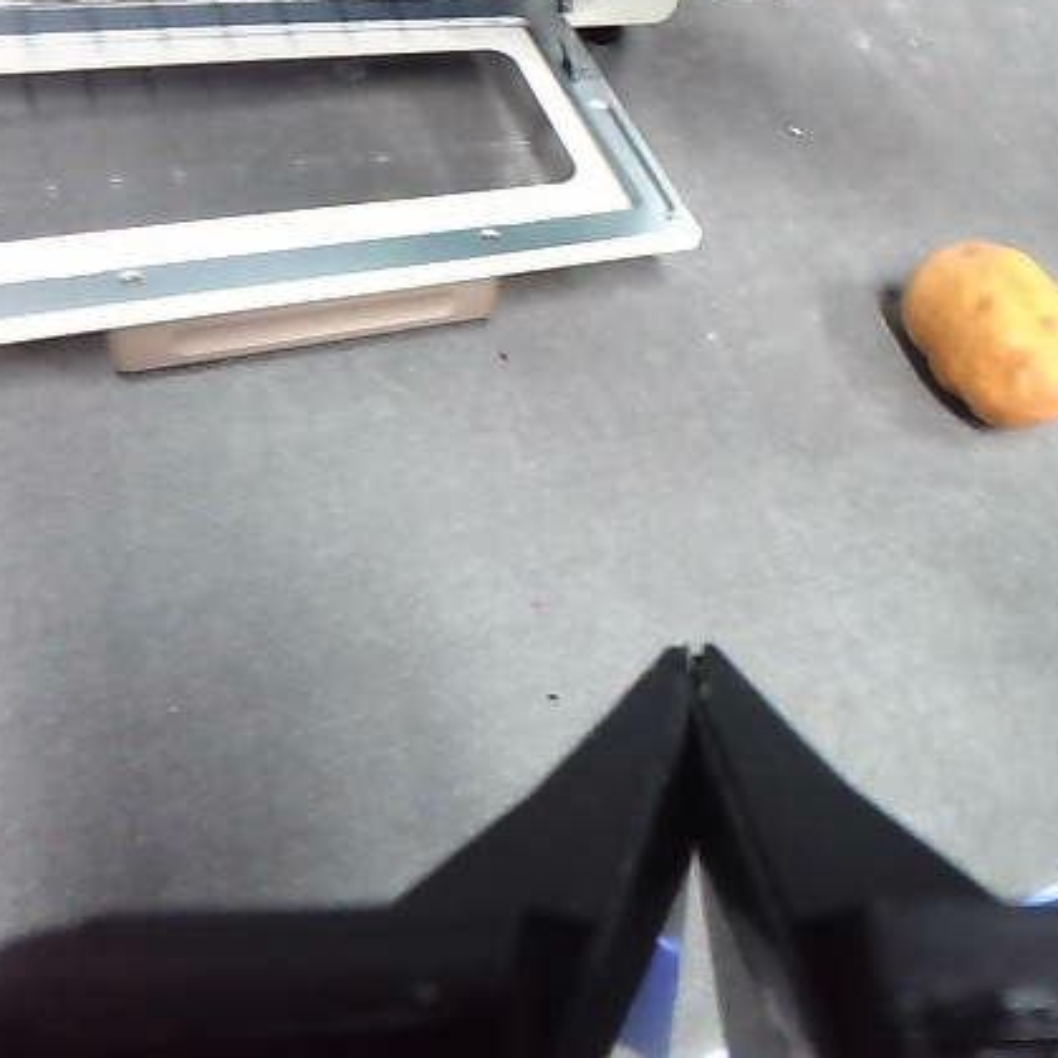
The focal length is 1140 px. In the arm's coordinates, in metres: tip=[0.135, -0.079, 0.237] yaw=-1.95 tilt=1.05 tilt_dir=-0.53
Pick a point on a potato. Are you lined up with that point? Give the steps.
Potato: at (1001, 332)
Where the gripper would land, going straight down: below the picture
Gap right in the picture ≈ 0.176 m
Gap up in the picture ≈ 0.272 m
Picture right, in the arm's axes = (cos(yaw), sin(yaw)) = (cos(-1.95), sin(-1.95)) = (-0.370, -0.929)
Picture up, in the arm's axes = (-sin(yaw), cos(yaw)) = (0.929, -0.370)
Move = gap right * picture right + gap up * picture up = 0.176 * (-0.370, -0.929) + 0.272 * (0.929, -0.370) = (0.188, -0.264) m
Target = tip + move = (0.135, -0.079) + (0.188, -0.264) = (0.323, -0.343) m
Distance to move = sqrt(0.188^2 + (-0.264)^2) = 0.324 m
Lined up (within 0.02 m)? 0.324 >= 0.02, so no
